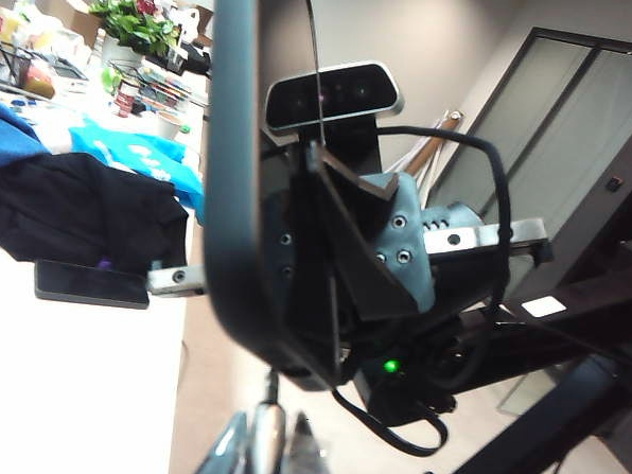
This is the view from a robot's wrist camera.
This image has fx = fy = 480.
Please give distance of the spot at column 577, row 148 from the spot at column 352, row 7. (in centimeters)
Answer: Approx. 195.7 centimeters
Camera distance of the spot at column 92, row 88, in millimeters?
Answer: Approx. 1473 millimeters
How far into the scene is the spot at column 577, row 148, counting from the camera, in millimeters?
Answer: Approx. 3484 millimeters
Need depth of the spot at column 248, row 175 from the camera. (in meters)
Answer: Approx. 0.074 meters
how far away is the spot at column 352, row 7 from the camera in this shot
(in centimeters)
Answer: Approx. 368.1 centimeters
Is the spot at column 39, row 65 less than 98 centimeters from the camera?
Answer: No
